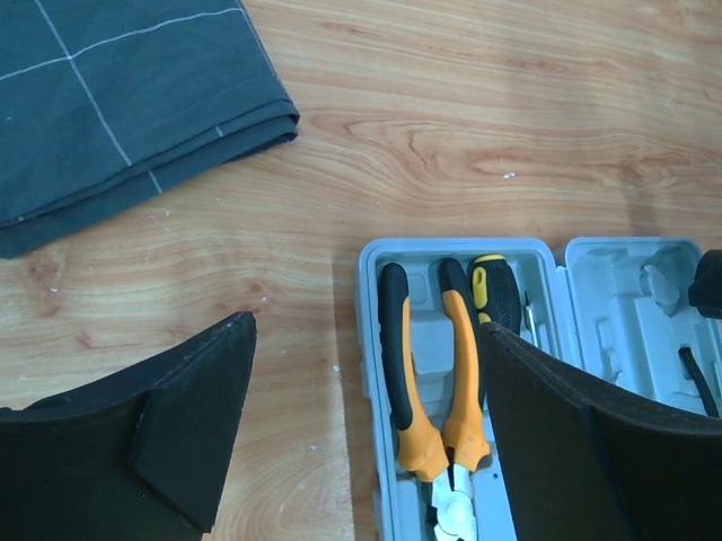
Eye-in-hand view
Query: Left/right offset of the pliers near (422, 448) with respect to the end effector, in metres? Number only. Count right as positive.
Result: 0.026
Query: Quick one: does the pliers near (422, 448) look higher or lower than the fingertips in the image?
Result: lower
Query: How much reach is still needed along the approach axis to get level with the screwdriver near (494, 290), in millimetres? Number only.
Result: 64
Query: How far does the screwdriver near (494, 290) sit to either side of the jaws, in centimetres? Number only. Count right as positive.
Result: 6.7
